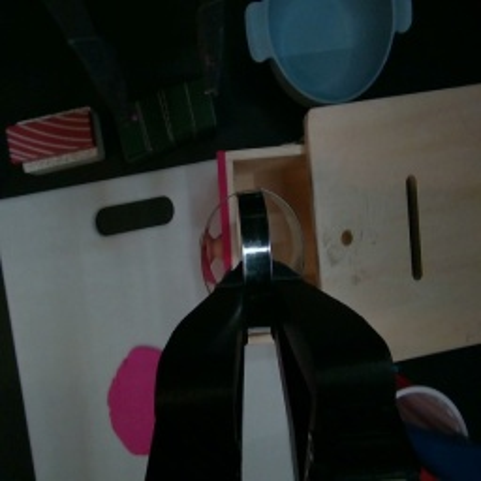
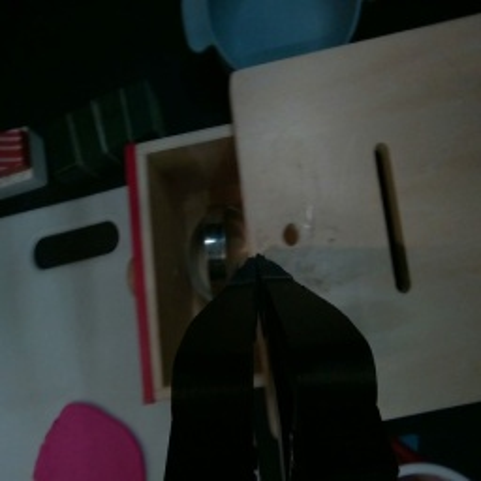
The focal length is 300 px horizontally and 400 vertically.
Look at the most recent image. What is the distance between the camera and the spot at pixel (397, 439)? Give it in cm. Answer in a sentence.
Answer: The range from the camera to the spot at pixel (397, 439) is 23.6 centimeters.
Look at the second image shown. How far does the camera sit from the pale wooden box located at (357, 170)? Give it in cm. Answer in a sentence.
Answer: The pale wooden box located at (357, 170) lies at roughly 15.1 centimeters from the camera.
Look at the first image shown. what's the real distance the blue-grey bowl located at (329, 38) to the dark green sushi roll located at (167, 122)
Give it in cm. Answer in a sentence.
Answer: The real-world distance between the blue-grey bowl located at (329, 38) and the dark green sushi roll located at (167, 122) is approximately 19.4 centimeters.
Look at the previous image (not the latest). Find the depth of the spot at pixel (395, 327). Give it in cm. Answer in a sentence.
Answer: In camera coordinates, the spot at pixel (395, 327) has a depth of 21.9 centimeters.
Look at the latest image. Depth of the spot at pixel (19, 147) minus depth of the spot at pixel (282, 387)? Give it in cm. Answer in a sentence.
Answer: The spot at pixel (19, 147) sits deeper in the scene than the spot at pixel (282, 387), by 15.4 centimeters.
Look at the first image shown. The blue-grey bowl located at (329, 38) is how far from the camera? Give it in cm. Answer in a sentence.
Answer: The range from the camera to the blue-grey bowl located at (329, 38) is 32.3 centimeters.
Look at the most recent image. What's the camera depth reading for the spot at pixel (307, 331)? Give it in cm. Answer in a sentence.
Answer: The distance from the camera to the spot at pixel (307, 331) is 8.1 centimeters.
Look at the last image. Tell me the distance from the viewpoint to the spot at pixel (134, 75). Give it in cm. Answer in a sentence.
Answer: From the lens, the spot at pixel (134, 75) is about 28.7 centimeters away.
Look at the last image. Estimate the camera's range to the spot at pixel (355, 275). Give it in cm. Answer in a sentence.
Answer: Looking through the camera, the spot at pixel (355, 275) is about 14.5 centimeters away.
